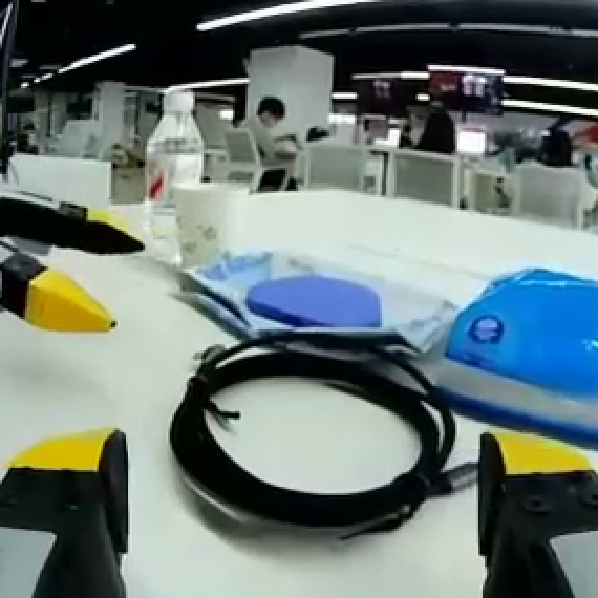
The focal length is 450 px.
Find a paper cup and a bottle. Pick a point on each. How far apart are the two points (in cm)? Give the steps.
Paper cup: at (204, 206), depth ≈ 40.1 cm
Bottle: at (177, 139), depth ≈ 44.0 cm
Offset across the image ≈ 8.2 cm
Depth offset = 44.0 − 40.1 = 3.9 cm
Distance = √(offset across the image² + depth offset²) = √(8.2² + 3.9²) = 9.1 cm
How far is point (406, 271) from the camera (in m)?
0.491
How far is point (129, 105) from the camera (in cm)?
471.0
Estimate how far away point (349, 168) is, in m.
3.046
